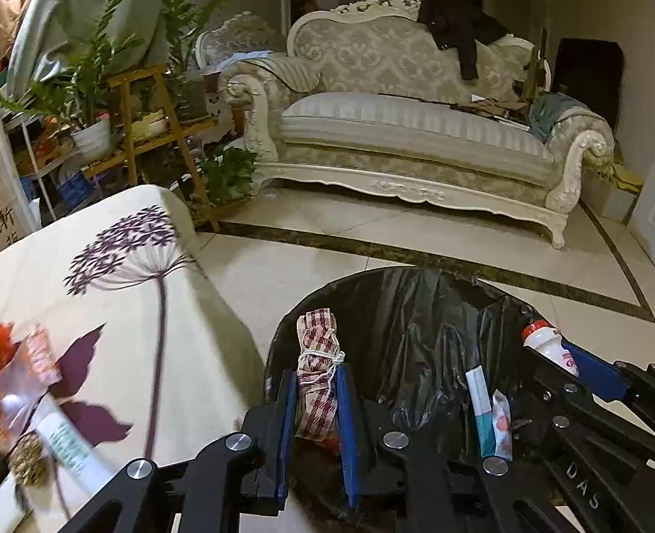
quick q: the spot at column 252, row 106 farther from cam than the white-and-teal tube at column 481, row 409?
Yes.

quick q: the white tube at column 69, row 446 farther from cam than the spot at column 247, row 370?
No.

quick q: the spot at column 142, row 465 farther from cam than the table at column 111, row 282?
No.

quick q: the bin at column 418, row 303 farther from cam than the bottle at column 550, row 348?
Yes.

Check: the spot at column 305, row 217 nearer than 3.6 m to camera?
Yes.

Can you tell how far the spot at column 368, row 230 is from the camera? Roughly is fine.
139 cm.

